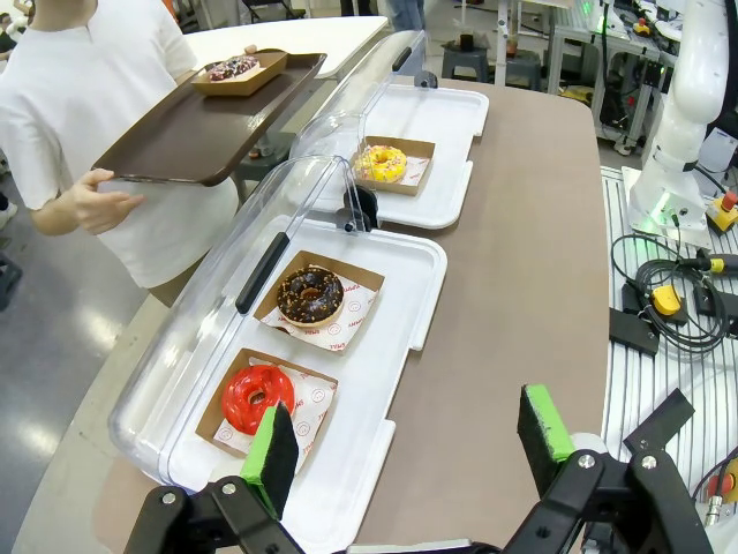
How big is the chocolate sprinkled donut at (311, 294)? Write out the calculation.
Physical size ≈ 8.9 cm
Edge pixels: (278, 296), (343, 296)
Size in pixels = 343 - 278 = 65 px
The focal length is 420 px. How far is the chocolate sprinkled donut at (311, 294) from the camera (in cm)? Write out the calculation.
Depth = focal length × physical size / size in pixels = 420 × 8.9 / 65 = 57.5 cm
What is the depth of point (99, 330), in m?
1.714
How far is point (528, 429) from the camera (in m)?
0.117
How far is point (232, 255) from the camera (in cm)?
41.7
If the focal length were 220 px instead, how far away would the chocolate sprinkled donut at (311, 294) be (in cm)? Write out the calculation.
Depth = focal length × physical size / size in pixels = 220 × 8.9 / 65 = 30.1 cm
